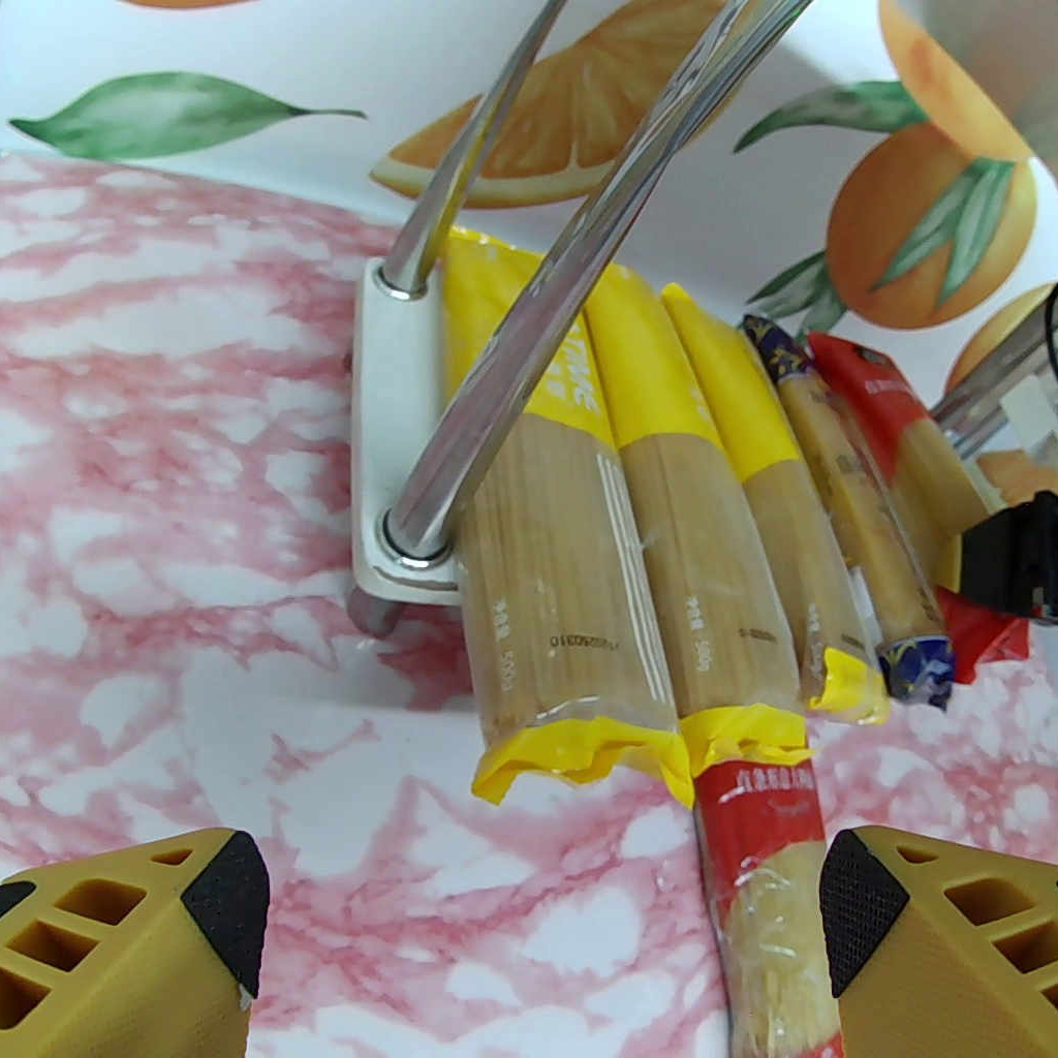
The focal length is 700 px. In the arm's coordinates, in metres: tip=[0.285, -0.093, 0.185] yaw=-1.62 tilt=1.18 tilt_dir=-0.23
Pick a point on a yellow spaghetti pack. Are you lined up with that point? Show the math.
Yellow spaghetti pack: pixel (726, 633)
Where the gripper would land if it went straight down: (305, 928)
Offset right in the image ≈ 0.131 m
Offset up in the image ≈ 0.110 m
Image right, in the arm's axes = (cos(yaw), sin(yaw)) = (cos(-1.62), sin(-1.62)) = (-0.049, -0.999)
Image up, in the arm's axes = (-sin(yaw), cos(yaw)) = (0.999, -0.049)
Move = offset right × image right + offset up × image up = 0.131 × (-0.049, -0.999) + 0.110 × (0.999, -0.049) = (0.103, -0.136) m
New position = tip + move = (0.285, -0.093) + (0.103, -0.136) = (0.388, -0.229) m
Length of the move = √(0.103² + (-0.136)²) = 0.171 m
Lined up (within 0.02 m)? 0.171 ≥ 0.02, so no
